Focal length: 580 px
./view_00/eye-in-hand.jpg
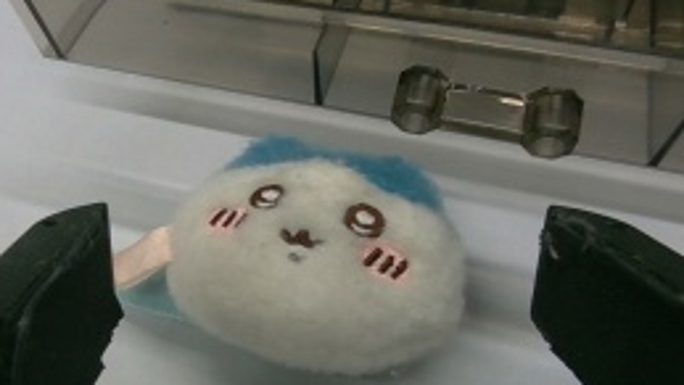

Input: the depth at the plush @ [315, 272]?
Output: Roughly 110 millimeters.
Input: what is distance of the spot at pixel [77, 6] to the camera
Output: Roughly 127 millimeters.
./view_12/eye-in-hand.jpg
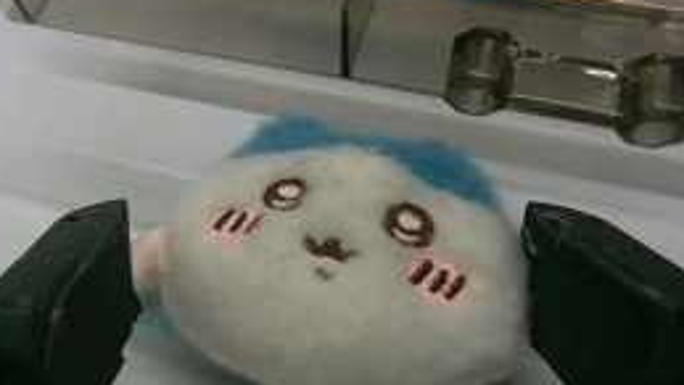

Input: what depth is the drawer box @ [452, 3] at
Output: Roughly 89 millimeters.
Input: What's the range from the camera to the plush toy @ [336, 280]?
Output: Roughly 88 millimeters.
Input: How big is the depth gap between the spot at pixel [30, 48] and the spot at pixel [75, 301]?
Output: Roughly 98 millimeters.
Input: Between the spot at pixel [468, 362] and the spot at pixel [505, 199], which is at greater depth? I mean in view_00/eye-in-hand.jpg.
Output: The spot at pixel [505, 199].
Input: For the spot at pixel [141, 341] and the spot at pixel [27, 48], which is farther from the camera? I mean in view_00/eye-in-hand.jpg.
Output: The spot at pixel [27, 48].
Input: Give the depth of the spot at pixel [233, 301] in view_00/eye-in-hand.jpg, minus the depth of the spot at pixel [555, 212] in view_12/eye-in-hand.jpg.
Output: 24 millimeters.
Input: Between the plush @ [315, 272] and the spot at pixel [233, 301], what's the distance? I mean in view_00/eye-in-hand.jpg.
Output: Roughly 18 millimeters.
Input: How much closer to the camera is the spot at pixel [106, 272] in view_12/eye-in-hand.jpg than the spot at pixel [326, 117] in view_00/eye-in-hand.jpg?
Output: 102 millimeters.
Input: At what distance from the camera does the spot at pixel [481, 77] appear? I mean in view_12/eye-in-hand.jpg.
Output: Roughly 89 millimeters.
